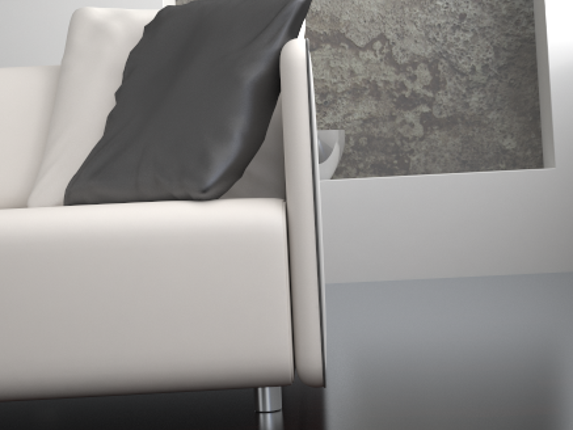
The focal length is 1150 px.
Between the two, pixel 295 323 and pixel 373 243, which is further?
pixel 373 243

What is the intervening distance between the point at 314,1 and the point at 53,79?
7.04ft

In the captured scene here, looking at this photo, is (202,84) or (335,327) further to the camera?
(335,327)

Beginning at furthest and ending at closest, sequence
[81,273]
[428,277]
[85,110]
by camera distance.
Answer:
[428,277] → [85,110] → [81,273]

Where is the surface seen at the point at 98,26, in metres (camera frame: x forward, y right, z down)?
(2.61, -0.43, -0.43)

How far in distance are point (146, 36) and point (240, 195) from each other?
0.40 m

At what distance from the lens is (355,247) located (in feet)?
14.3

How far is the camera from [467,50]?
15.0 ft

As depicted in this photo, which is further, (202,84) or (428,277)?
(428,277)

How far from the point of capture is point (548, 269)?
14.2ft

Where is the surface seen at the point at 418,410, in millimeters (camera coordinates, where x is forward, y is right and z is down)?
(2034, 230, 336)

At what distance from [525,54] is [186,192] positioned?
9.23 feet

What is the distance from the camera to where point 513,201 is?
4.31 metres

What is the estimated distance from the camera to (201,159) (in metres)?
2.07

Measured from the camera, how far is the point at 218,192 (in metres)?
2.04

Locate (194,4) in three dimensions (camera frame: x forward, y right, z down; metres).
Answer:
(2.40, -0.19, -0.44)

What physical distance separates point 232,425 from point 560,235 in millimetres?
2568

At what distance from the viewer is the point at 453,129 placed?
4.60 meters

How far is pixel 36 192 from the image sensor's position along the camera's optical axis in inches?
97.6

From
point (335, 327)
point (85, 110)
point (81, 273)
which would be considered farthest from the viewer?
point (335, 327)

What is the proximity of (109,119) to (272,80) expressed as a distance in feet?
1.49

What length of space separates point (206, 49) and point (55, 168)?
474 mm

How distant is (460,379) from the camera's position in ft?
7.55
